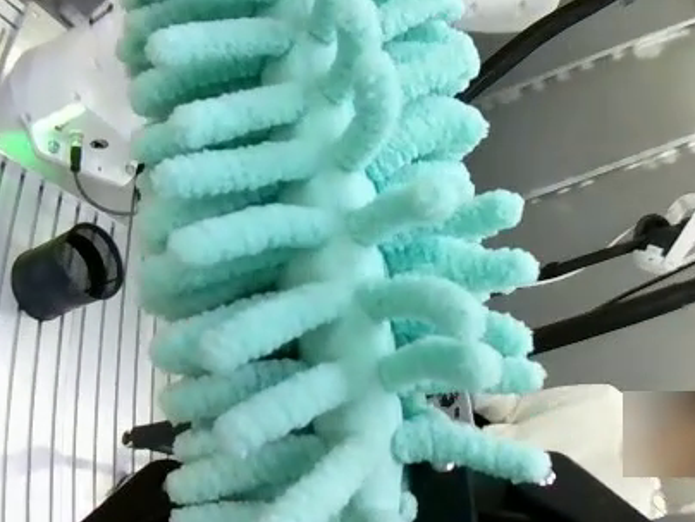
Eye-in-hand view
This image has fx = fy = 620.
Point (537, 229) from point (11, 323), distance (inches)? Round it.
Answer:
77 inches
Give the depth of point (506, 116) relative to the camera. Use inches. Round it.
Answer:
94 inches
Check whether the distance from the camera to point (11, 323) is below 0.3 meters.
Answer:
no
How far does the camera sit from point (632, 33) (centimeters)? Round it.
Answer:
219 centimeters
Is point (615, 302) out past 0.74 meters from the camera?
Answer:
no
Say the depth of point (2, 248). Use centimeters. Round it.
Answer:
60 centimeters
